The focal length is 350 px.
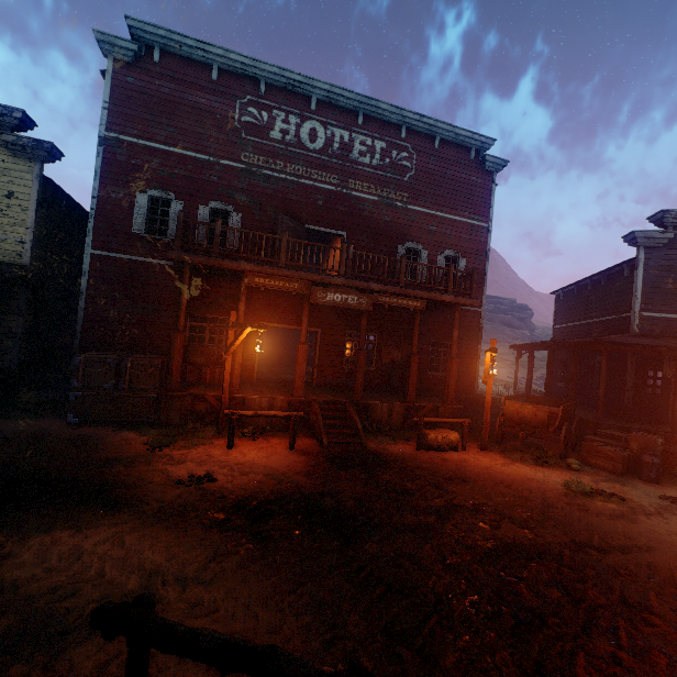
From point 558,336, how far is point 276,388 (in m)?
17.0

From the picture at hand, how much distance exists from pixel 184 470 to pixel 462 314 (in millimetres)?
13239

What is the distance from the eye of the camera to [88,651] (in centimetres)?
299

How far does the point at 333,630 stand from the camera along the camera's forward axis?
346 centimetres

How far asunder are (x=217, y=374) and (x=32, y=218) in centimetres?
752

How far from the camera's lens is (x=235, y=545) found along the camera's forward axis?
4.67 metres

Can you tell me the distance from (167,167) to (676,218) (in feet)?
61.4

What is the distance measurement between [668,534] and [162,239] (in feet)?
49.4

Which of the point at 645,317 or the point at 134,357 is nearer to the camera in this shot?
the point at 134,357

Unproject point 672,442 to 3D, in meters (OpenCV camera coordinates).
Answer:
(9.51, 2.96, 10.07)

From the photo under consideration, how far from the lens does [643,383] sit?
41.3ft

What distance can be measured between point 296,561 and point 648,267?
53.2ft

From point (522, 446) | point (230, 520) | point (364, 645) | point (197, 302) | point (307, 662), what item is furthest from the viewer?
point (197, 302)

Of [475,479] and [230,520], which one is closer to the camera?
[230,520]

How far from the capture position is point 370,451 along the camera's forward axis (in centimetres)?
951

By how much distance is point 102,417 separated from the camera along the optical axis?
9.50m

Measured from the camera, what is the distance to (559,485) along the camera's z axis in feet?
27.2

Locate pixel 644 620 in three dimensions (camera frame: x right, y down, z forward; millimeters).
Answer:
(3496, 3222, 4052)

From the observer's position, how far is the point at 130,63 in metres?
11.9

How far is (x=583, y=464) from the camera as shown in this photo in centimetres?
1002

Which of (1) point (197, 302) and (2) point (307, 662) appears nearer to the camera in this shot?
(2) point (307, 662)

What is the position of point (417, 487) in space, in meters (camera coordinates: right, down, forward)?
(1.62, 3.08, 7.31)

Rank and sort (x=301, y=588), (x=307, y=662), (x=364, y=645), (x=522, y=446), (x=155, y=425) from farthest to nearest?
(x=522, y=446) → (x=155, y=425) → (x=301, y=588) → (x=364, y=645) → (x=307, y=662)
